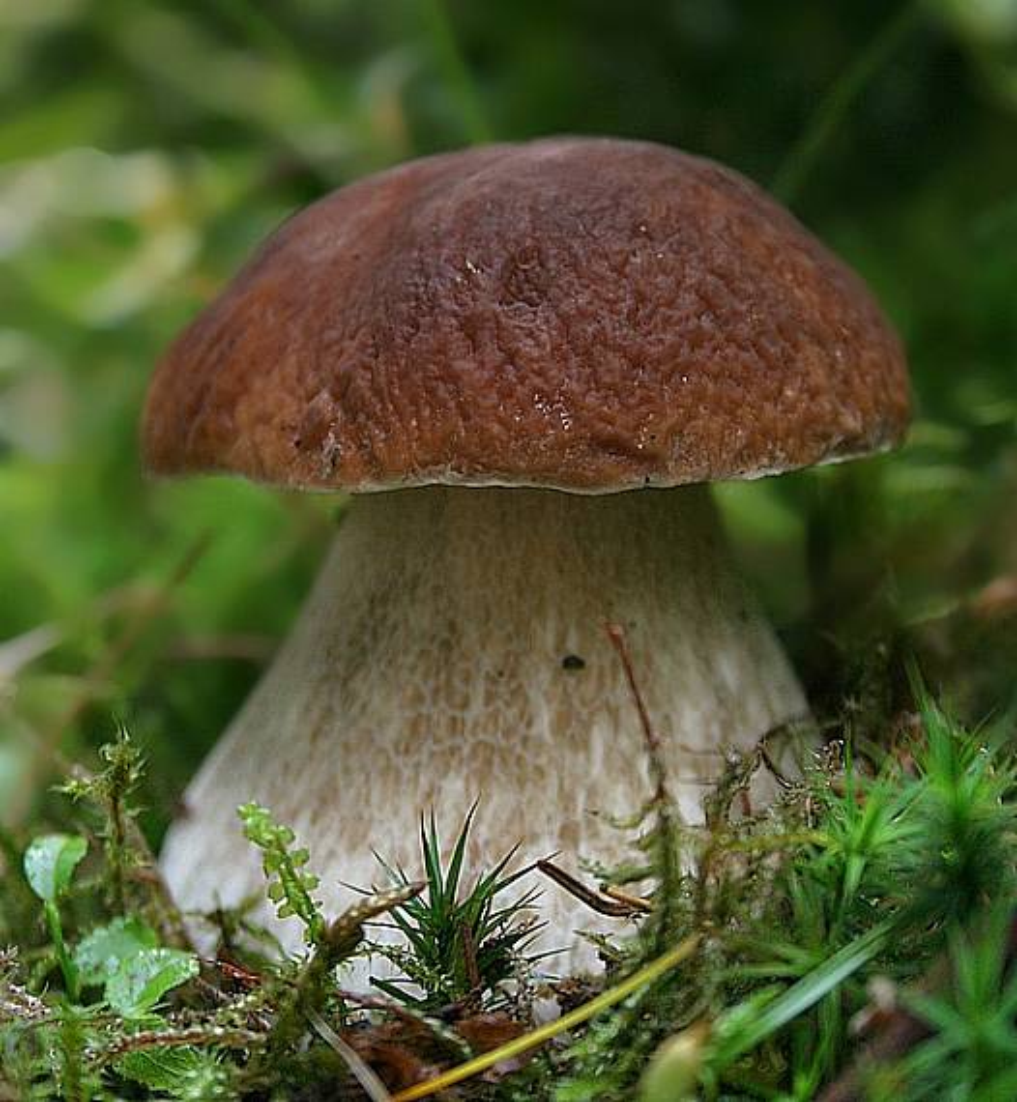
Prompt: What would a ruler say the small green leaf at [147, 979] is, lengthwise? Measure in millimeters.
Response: 13

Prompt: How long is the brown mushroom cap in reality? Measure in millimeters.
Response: 97

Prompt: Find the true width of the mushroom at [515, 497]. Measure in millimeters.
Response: 102

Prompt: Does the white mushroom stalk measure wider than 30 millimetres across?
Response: Yes

